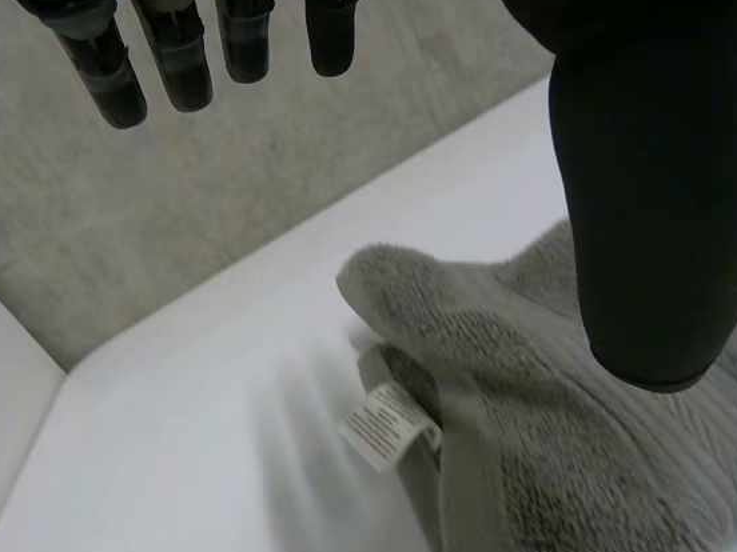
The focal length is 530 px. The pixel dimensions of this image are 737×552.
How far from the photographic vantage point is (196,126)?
589 mm

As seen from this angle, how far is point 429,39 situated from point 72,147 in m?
0.434

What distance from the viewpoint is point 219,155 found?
0.606 meters

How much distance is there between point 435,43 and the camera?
64.5cm

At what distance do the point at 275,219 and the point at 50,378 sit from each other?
313 millimetres

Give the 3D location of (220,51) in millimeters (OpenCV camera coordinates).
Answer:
(-164, -251, 572)

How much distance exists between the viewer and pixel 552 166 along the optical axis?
467 millimetres

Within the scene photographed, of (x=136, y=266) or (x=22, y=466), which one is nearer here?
(x=22, y=466)

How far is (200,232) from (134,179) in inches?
3.77

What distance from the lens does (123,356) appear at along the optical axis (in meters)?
0.560

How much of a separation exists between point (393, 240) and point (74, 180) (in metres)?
0.366

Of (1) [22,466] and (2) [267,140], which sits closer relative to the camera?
(1) [22,466]

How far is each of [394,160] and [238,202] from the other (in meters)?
0.204

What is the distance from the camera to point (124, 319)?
2.056ft

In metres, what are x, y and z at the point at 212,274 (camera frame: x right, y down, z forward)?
(-0.193, -0.003, 0.643)

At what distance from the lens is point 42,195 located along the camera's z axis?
0.561 m

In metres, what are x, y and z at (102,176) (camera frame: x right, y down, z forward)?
(-0.299, -0.112, 0.574)

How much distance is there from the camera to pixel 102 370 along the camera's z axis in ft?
1.823

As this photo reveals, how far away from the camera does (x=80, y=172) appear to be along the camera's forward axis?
0.566m

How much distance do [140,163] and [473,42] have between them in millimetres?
432

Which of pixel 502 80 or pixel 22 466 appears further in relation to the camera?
pixel 502 80
